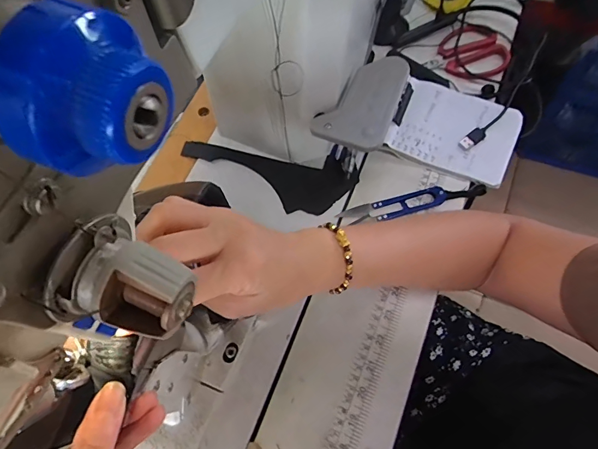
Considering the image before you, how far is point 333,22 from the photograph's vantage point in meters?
0.28

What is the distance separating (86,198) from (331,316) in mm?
315

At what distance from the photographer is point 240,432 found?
36.7 centimetres

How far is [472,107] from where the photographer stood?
478 millimetres

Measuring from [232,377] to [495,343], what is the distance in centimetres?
36.8

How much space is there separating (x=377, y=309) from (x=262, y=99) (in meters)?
0.23

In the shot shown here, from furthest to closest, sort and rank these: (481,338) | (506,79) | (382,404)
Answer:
(481,338) > (506,79) > (382,404)

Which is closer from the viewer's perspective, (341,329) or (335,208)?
(341,329)

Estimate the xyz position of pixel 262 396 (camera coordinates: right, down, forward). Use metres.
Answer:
(-0.034, 0.162, 0.378)

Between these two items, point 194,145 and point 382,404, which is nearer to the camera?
point 382,404

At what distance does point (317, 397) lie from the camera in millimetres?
373

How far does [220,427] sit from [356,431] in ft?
0.40

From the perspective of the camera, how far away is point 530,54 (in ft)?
1.63

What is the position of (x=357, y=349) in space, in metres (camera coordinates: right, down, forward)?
(0.056, 0.121, 0.385)

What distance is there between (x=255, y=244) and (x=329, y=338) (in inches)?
7.92

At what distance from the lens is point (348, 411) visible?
0.36 metres

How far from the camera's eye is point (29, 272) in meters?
0.09

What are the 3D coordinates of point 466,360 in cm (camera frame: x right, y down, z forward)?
(22.0, 17.9, 52.5)

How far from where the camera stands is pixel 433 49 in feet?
1.73

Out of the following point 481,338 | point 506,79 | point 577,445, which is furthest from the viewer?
point 481,338

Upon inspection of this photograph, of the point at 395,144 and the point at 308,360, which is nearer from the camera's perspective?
the point at 308,360

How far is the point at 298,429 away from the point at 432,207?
265 millimetres

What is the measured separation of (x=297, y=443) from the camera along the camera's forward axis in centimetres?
36.1
